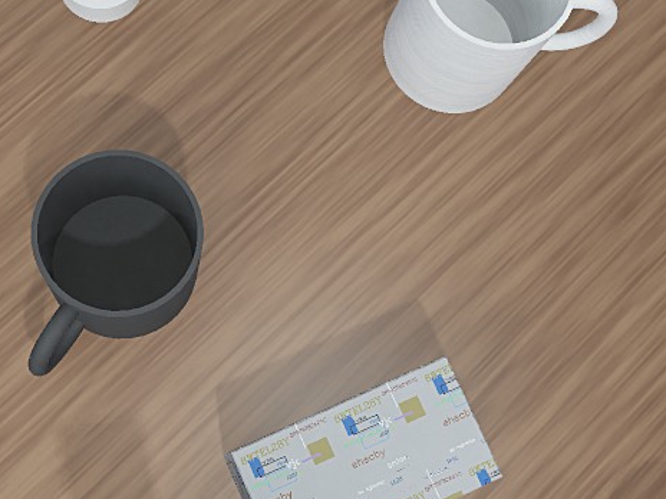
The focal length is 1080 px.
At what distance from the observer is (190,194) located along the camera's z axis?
532 millimetres

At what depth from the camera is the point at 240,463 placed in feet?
1.719

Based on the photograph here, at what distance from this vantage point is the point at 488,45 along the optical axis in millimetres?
557

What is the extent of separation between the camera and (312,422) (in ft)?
1.751

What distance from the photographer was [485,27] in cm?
66.4

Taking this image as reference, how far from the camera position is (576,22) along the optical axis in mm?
679

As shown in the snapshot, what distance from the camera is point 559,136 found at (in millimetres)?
661

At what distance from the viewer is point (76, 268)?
0.595m

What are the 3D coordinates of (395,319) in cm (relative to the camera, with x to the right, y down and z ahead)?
(3.5, 4.0, 62.2)

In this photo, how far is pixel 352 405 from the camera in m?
0.538
